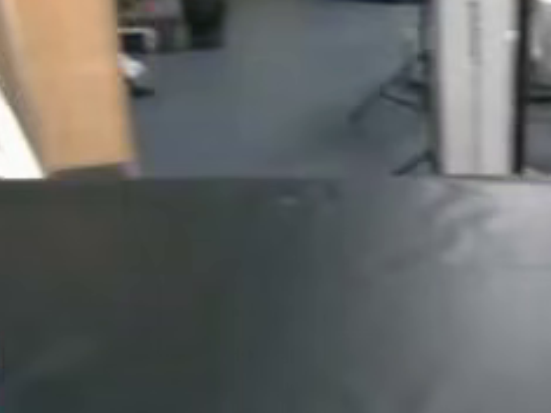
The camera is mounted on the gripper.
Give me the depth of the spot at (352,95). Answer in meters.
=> It's 3.912 meters away.
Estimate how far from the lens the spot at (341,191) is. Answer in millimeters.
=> It's roughly 604 millimeters from the lens.
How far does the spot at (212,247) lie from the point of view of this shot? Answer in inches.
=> It's about 21.3 inches away.
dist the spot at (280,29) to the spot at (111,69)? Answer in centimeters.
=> Roughly 291.4 centimeters.
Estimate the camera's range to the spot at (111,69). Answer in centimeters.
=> Close to 279.9 centimeters.
